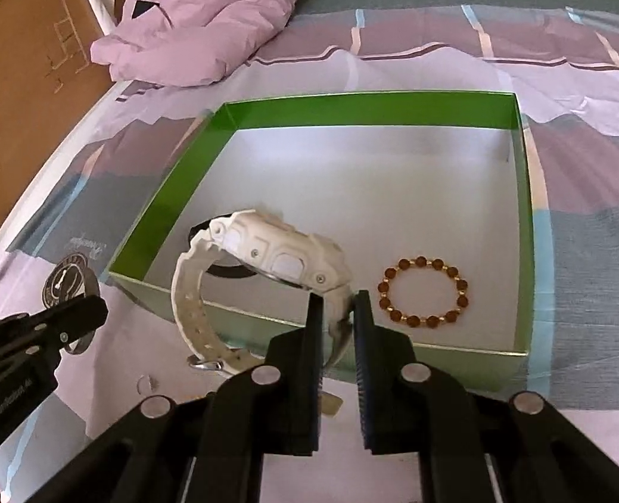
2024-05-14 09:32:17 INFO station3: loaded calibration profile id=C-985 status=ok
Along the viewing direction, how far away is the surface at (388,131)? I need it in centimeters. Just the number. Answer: 30.8
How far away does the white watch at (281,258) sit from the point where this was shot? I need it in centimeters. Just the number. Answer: 11.4
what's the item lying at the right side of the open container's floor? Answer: It's a bracelet of reddish-brown beads.
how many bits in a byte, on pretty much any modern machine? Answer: 8 bits
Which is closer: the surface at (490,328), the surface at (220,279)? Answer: surface at (490,328)
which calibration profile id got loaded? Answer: C-985
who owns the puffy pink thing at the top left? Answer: Can't tell from the photo
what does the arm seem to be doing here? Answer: Moving a watch, likely into or out of the box
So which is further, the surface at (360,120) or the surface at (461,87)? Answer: surface at (461,87)
